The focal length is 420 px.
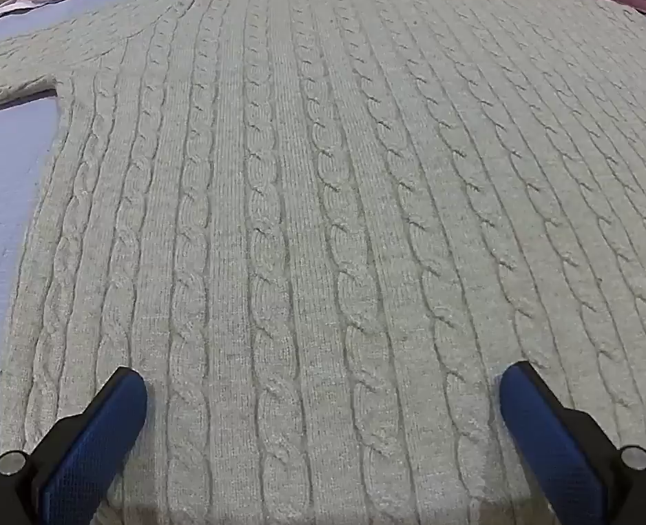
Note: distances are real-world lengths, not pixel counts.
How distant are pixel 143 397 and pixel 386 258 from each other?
3.23 inches

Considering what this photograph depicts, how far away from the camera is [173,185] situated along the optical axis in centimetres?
14.9

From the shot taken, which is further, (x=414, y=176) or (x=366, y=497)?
(x=414, y=176)

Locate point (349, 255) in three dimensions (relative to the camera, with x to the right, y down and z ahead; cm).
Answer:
(0.8, -0.2, 13.2)

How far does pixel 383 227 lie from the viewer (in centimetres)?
13.9

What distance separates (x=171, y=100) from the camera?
18.2 centimetres

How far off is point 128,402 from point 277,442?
3.9 cm

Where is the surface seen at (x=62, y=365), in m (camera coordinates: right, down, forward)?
(-0.078, 0.031, 0.108)

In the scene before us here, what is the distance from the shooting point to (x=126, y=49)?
218mm

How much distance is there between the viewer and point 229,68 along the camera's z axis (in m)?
0.199

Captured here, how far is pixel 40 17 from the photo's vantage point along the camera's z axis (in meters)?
0.289

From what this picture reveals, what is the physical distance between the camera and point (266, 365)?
11.2cm

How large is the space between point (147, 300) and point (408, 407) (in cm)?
8.2

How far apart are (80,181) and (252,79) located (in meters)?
0.094

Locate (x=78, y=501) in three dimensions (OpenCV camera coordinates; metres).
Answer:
(-0.049, 0.048, 0.065)

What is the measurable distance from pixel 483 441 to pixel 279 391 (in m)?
0.055

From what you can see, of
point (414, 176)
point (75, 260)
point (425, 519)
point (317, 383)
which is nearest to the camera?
point (425, 519)

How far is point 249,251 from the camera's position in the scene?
0.133m

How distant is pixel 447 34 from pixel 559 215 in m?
0.147

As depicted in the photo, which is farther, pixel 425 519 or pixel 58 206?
pixel 58 206

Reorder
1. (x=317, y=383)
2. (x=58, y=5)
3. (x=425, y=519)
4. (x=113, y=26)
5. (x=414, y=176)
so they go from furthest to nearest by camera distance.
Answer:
(x=58, y=5)
(x=113, y=26)
(x=414, y=176)
(x=317, y=383)
(x=425, y=519)

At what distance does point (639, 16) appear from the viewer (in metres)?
0.280

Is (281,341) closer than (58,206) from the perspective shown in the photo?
Yes
